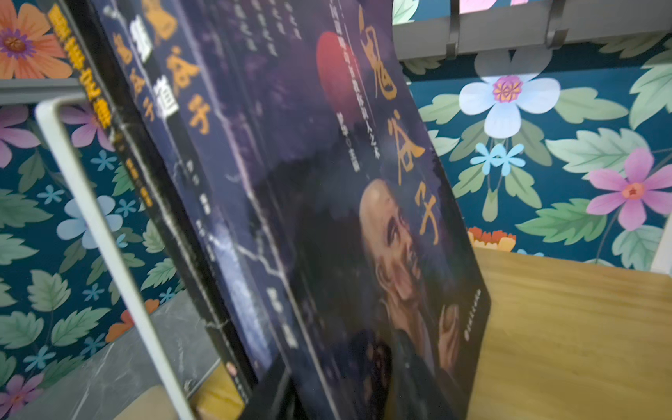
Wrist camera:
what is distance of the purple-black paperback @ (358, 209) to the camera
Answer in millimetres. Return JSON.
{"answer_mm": 103}
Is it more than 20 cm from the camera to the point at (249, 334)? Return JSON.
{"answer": false}
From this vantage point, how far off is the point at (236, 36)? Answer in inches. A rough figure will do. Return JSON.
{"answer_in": 3}
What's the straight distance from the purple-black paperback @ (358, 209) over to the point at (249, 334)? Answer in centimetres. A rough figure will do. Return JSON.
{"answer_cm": 6}
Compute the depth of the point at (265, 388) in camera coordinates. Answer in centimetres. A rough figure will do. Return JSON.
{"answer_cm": 7}
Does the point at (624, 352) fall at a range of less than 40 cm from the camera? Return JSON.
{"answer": true}
